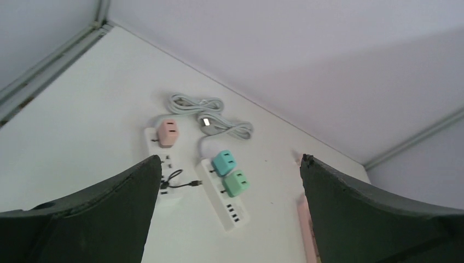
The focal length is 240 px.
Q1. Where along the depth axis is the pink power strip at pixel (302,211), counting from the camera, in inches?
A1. roughly 24.1 inches

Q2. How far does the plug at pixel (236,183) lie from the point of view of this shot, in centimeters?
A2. roughly 46.9 centimeters

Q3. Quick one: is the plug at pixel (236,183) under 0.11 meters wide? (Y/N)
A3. Y

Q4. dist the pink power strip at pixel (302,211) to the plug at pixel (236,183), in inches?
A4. roughly 9.8 inches

